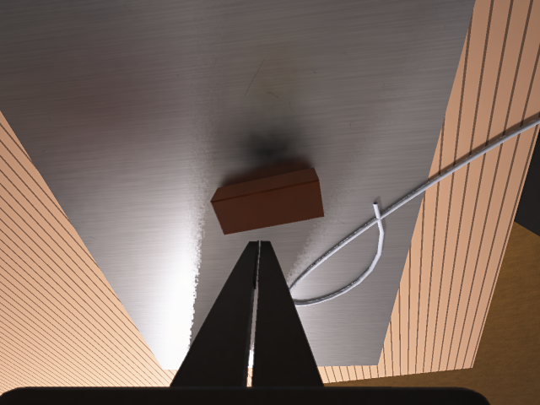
Operator: distance from camera to the block at (268, 202) in m?
Robot: Approx. 0.169 m
Operator: Distance, the block at (268, 202) to the spot at (99, 104) in m?
Robot: Approx. 0.145 m
Operator: Are the camera and the spot at (472, 2) separated by more than 0.3 m?
Robot: No
Operator: What depth would a depth sensor at the camera report for the spot at (37, 159) in m?
Robot: Approx. 0.186 m
Operator: Has the spot at (72, 219) got more than 0.4 m of space between it and the camera?
Robot: No
